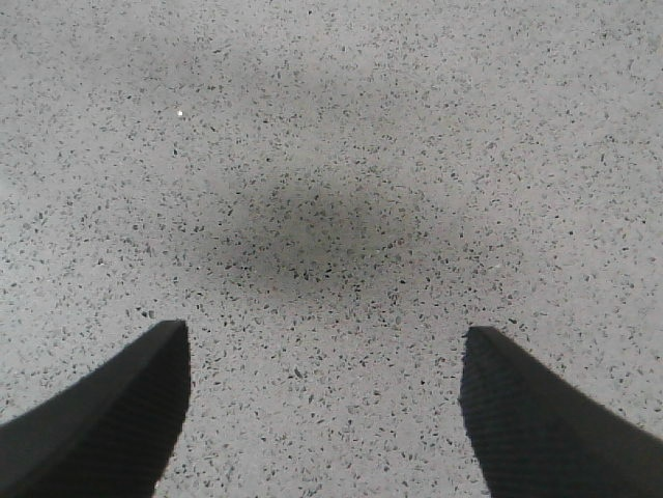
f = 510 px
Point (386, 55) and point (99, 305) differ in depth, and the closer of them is point (99, 305).
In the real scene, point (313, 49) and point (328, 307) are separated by 15.8 centimeters, point to point.
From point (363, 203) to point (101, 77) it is 17.4 centimeters.
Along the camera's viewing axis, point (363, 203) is 28.4 centimeters out.
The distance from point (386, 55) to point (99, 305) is 21.7 centimeters.
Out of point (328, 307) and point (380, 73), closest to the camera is point (328, 307).
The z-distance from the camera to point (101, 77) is 30.6 centimeters.
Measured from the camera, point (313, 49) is 31.2 centimeters away.
